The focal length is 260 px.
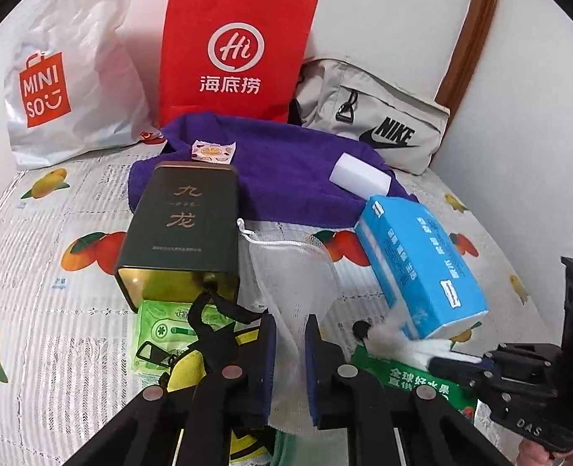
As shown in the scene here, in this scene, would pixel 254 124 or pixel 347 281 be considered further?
pixel 254 124

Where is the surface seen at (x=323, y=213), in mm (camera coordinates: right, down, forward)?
(41, -22, 278)

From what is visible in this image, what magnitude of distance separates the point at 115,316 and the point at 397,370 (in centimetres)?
22.0

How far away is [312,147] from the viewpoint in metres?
0.42

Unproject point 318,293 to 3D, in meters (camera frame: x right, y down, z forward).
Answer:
(0.017, 0.032, 0.133)

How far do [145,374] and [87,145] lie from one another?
324 mm

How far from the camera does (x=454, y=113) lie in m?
0.59

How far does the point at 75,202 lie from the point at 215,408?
0.30 m

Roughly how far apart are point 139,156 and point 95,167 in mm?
68

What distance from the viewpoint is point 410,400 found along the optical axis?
0.202ft

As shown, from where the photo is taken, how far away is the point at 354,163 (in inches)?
13.65

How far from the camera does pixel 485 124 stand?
1.677ft

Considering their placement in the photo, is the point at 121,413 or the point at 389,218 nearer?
the point at 121,413

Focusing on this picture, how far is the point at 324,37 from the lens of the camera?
431 millimetres

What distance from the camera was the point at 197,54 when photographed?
0.987 feet

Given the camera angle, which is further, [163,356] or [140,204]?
[140,204]

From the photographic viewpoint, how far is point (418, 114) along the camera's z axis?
44.2cm
